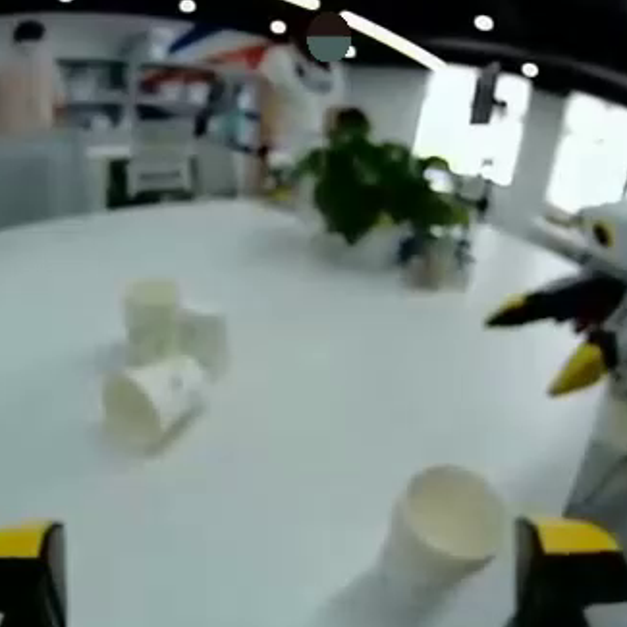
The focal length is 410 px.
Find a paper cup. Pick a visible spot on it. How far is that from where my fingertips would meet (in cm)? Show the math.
Where the fingertips would meet: at (273, 510), depth ≈ 12.4 cm
Paper cup: at (149, 402), depth ≈ 33.5 cm
Forward = object depth − fingertip depth = 33.5 − 12.4 = 21.1 cm
Right of the fingertips ≈ -11.0 cm
Down from the fingertips ≈ -0.7 cm
Straight-line distance = √(forward² + right² + down²) = √(21.1² + (-11.0)² + (-0.7)²) = 23.8 cm
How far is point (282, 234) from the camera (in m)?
1.012
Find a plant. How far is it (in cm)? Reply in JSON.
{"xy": [367, 180], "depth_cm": 70.4}
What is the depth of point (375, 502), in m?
0.335
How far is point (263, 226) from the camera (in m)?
1.056
